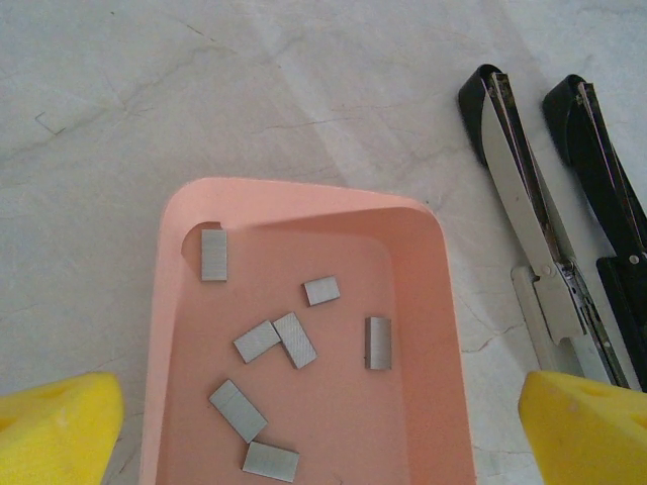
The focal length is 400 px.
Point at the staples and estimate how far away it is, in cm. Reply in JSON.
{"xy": [293, 338], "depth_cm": 19.4}
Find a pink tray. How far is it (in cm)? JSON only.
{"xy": [303, 207], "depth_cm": 19.4}
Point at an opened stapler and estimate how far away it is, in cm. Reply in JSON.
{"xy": [526, 212], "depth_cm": 24.6}
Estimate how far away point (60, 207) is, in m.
0.184
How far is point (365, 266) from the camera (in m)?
0.224
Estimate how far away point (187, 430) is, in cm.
17.3
